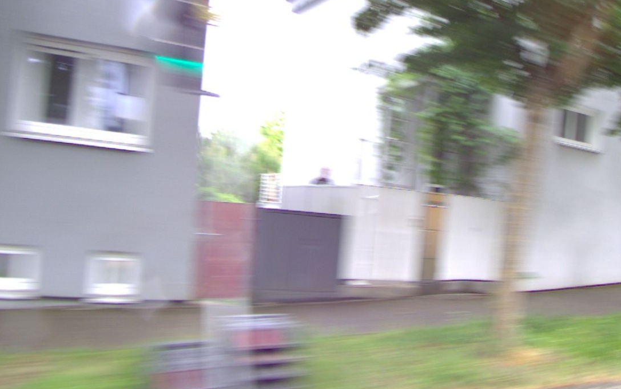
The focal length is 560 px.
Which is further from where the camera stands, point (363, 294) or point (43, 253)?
point (363, 294)

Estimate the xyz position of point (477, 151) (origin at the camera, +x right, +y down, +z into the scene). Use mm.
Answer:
(3037, -750, 10258)

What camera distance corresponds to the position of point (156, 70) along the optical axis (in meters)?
7.30

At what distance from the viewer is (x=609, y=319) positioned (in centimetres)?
669

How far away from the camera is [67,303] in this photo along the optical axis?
7.03m

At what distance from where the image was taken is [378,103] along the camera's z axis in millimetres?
12081

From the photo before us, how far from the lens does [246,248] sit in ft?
25.9

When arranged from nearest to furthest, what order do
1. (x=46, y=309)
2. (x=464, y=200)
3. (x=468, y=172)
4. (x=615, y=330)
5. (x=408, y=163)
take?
1. (x=615, y=330)
2. (x=46, y=309)
3. (x=464, y=200)
4. (x=468, y=172)
5. (x=408, y=163)

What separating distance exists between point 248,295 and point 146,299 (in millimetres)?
1380

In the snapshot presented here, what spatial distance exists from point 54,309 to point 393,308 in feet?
14.6

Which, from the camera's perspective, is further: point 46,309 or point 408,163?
point 408,163

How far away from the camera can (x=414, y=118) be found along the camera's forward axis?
39.3ft

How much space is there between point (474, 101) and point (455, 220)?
241 centimetres

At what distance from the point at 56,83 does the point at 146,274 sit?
235 inches

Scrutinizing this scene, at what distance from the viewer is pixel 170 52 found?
3.99 meters

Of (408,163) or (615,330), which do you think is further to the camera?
(408,163)

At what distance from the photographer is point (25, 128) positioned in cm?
711

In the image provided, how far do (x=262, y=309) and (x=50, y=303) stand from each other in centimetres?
265

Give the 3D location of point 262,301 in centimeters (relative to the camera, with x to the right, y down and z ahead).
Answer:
(-67, 143, 785)

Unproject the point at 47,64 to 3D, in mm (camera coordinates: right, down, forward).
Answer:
(-5253, -2490, 11390)

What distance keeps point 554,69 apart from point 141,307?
5429 millimetres

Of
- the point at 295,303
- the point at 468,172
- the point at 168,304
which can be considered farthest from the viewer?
the point at 468,172

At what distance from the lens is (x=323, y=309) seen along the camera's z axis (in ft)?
25.1
